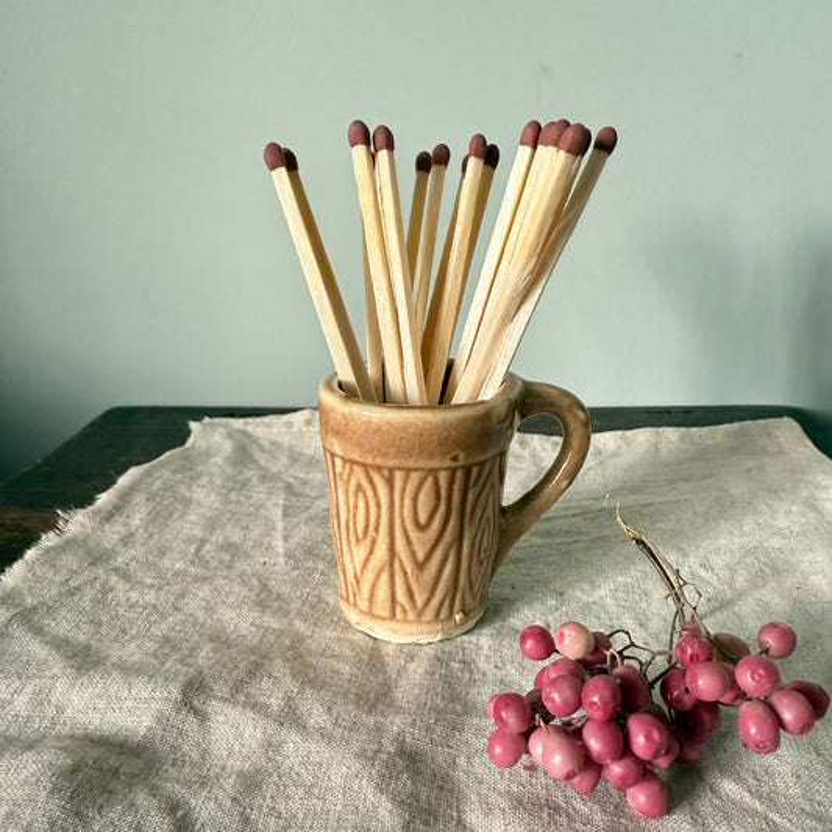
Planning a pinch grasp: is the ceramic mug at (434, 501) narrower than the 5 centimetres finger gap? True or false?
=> true
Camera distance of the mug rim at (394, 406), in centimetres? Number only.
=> 15
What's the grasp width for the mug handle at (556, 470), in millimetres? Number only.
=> 10
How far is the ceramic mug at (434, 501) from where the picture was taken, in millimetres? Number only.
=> 157
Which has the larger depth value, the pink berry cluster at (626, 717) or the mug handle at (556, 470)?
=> mug handle
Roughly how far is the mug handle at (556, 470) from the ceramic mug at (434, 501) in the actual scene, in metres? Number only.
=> 0.02
